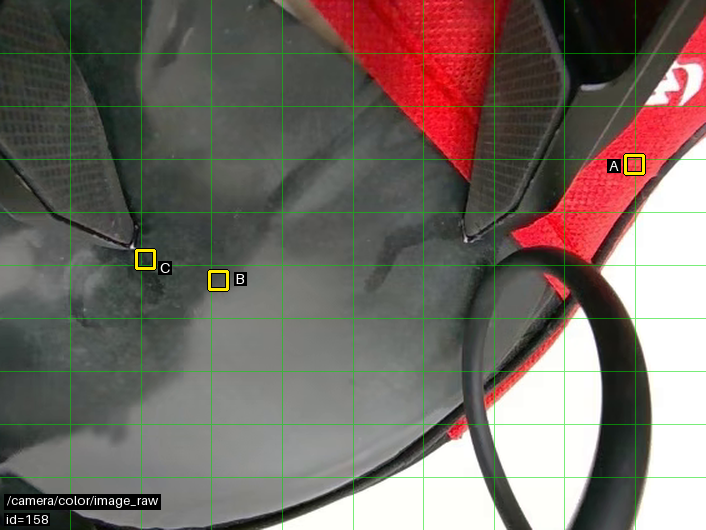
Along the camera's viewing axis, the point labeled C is 0.105 m out.
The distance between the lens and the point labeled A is 0.092 m.
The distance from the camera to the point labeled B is 0.107 m.
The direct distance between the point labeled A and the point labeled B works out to 0.087 m.
